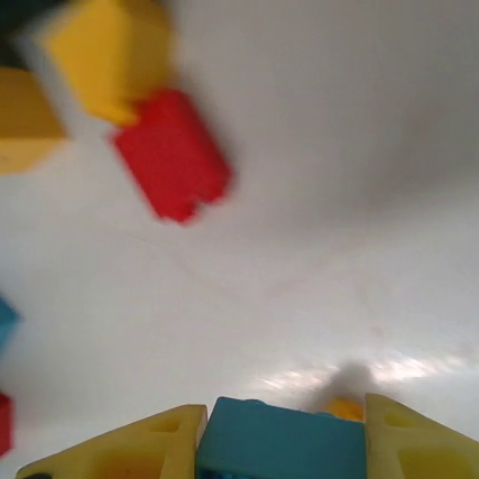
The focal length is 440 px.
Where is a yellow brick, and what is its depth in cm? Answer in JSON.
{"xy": [110, 45], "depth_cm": 13.8}
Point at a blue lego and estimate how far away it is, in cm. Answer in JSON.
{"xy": [279, 471], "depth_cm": 7.0}
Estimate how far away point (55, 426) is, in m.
0.25
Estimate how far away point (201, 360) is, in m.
0.20
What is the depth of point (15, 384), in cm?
24.9
